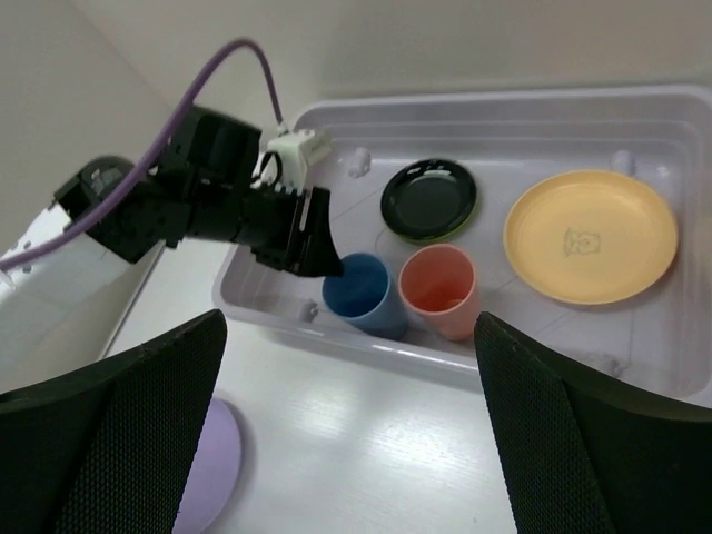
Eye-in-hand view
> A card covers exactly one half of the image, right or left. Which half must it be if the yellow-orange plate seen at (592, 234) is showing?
Left
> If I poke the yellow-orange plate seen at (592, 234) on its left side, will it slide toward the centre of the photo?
No
